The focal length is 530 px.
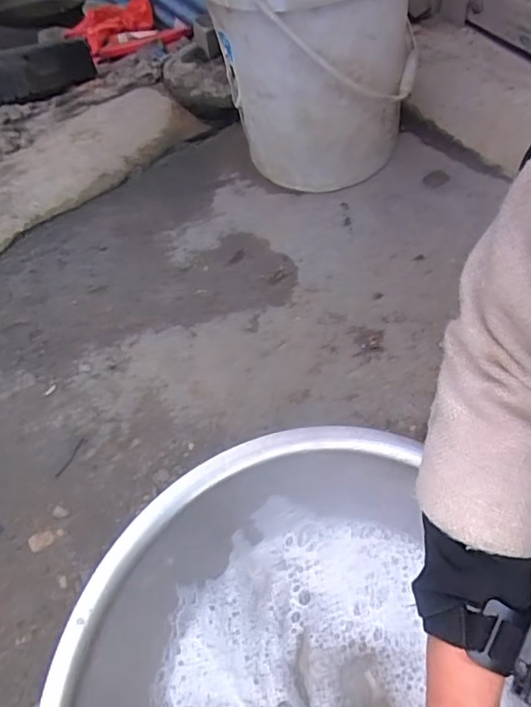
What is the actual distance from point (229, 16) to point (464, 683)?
69.2 centimetres

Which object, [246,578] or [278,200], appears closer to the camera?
[246,578]

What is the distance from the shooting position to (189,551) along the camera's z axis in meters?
0.54

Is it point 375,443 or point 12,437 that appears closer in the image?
point 375,443

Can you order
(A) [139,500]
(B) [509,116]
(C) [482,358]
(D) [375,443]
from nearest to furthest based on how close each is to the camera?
(C) [482,358], (D) [375,443], (A) [139,500], (B) [509,116]

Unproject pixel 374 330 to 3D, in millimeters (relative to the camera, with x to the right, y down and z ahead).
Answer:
(149, -32, 707)

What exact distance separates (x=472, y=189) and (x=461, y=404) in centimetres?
60.0

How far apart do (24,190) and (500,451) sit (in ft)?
2.82

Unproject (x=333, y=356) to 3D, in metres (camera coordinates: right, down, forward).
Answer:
(0.092, 0.003, 0.701)

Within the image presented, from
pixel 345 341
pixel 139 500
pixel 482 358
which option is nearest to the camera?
pixel 482 358

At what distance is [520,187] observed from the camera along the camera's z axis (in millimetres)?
269

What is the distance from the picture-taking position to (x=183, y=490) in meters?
0.51

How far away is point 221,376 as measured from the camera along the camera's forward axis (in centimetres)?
70.7

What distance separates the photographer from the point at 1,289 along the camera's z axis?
829 millimetres

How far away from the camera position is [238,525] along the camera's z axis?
1.864 feet

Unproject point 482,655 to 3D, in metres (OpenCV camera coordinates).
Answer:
(0.124, 0.169, 0.307)

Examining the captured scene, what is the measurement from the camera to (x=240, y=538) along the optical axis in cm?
57.9

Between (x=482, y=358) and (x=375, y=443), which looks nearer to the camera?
(x=482, y=358)

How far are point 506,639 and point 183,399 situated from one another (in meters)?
0.47

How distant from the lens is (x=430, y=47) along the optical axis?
3.020ft

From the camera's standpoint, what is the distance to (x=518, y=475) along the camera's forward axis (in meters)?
0.30

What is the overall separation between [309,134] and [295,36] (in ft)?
0.51

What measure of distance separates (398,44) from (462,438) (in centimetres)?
58.2
